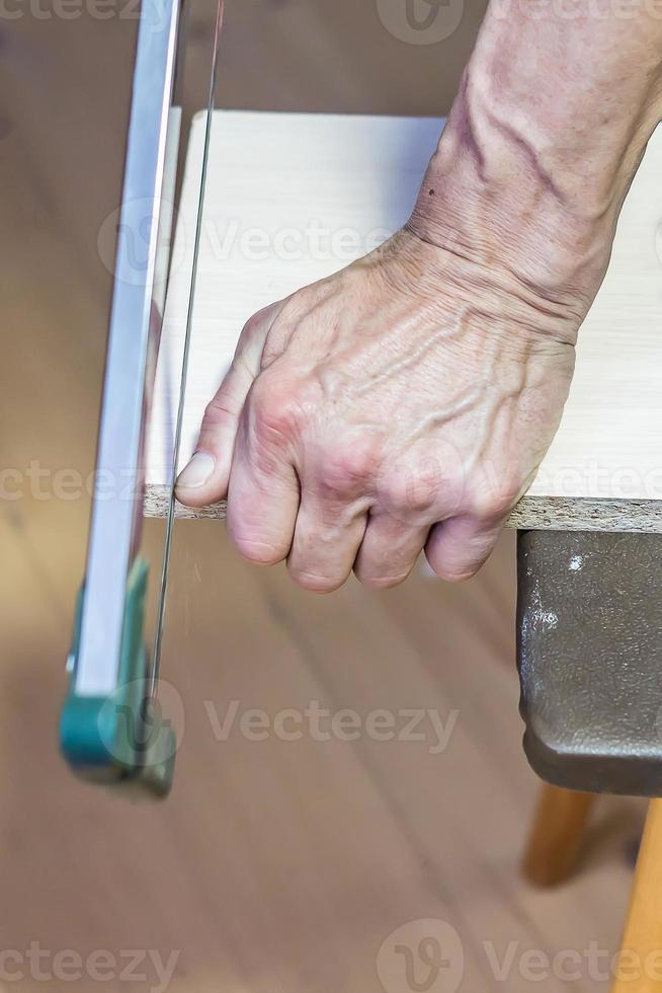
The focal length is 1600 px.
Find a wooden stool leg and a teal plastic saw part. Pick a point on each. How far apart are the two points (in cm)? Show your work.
Wooden stool leg: at (556, 835), depth ≈ 93.5 cm
Teal plastic saw part: at (122, 714), depth ≈ 44.4 cm
Difference in the image plane ≈ 23.4 cm
Depth difference = 93.5 − 44.4 = 49.1 cm
Distance = √(difference in the image plane² + depth difference²) = √(23.4² + 49.1²) = 54.4 cm
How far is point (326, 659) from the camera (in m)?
1.041
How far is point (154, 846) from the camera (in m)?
0.973
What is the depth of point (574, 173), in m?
0.571
